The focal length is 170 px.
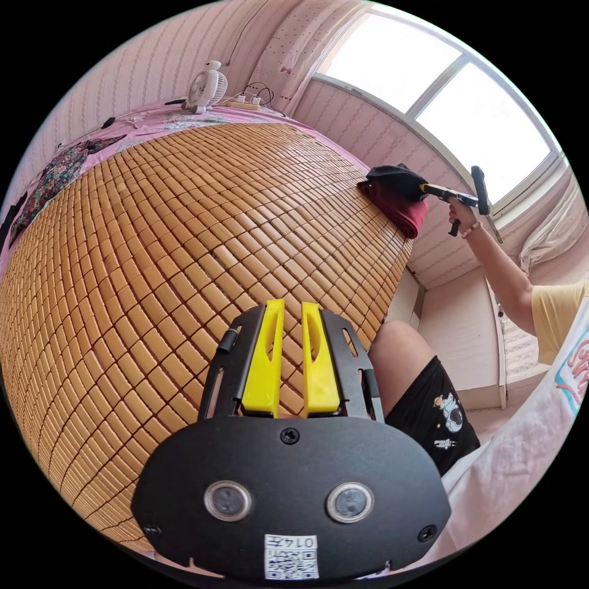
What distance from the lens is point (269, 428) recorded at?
47 mm

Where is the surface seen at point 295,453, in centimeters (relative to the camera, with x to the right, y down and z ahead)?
(0.0, 4.7, 4.0)

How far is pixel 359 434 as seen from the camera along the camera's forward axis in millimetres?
45

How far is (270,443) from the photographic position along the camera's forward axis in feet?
0.141

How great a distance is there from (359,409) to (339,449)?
21 millimetres

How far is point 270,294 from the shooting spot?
193 millimetres

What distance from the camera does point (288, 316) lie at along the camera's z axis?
194 mm

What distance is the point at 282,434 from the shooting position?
0.047 meters

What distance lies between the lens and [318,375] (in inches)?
2.85

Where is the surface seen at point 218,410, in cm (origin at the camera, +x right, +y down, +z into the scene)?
(-3.1, 4.3, 5.6)

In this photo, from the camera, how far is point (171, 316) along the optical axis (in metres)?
0.139

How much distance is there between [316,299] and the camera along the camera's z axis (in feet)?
0.709

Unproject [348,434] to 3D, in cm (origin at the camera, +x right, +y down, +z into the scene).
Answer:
(1.7, 4.4, 4.5)
